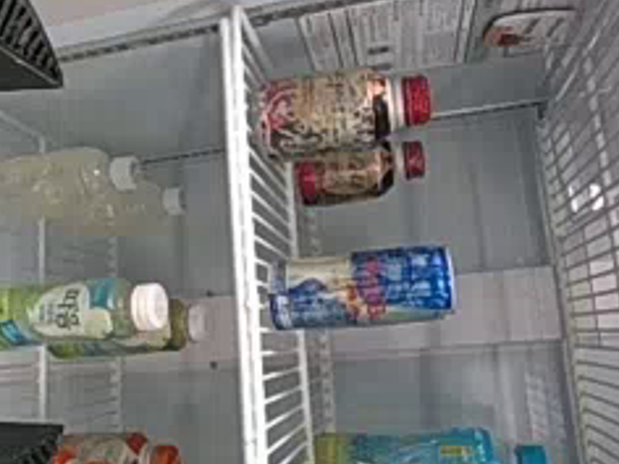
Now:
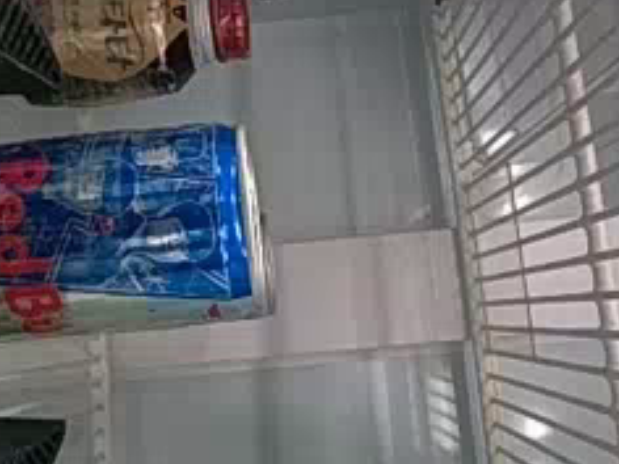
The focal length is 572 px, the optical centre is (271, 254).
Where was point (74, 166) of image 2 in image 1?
[390, 264]
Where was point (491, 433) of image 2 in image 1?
[580, 399]
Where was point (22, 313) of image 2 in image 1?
[371, 314]
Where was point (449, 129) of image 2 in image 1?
[549, 200]
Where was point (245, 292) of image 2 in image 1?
[448, 306]
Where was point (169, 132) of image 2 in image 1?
[420, 249]
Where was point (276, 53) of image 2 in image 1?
[430, 152]
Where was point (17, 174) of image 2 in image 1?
[371, 267]
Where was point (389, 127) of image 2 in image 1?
[508, 198]
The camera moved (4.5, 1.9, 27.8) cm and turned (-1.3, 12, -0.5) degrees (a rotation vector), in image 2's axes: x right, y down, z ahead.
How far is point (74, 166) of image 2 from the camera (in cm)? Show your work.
In image 1: (390, 264)
Lens distortion: small
With the camera's turn undone = (390, 264) rotated by (1.3, -12, 0.5) degrees = (268, 251)
Parallax in x = 268 - 74 = 194 px
Pixels from centre = 268 - 271 = -3 px
Depth = (focal length × move right - pixels from centre × move ahead) / parallax = (572 × 4.5 - (-3) × 27.8) / 194 = (2574 - (-83.4)) / 194 = 2657.4 / 194 = 13.7 cm
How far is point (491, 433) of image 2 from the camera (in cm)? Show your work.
In image 1: (580, 399)
Lens distortion: small
With the camera's turn undone = (580, 399) rotated by (1.3, -12, 0.5) degrees = (437, 376)
Parallax in y = 376 - 433 = -57 px
Pixels from centre = 376 - 254 = 122 px
Depth = (focal length × move down - pixels from centre × move ahead) / parallax = (572 × 1.9 - 122 × 27.8) / (-57) = (1086.8 - 3391.6) / (-57) = -2304.8 / (-57) = 40.4 cm
